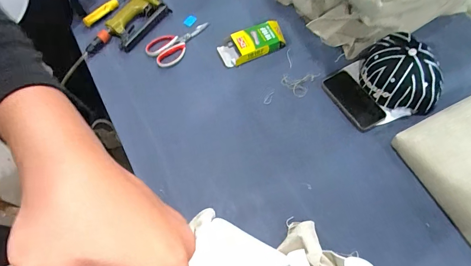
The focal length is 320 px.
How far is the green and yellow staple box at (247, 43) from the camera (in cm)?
85.7
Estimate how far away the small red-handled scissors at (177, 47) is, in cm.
88.0
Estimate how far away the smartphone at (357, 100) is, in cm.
78.5
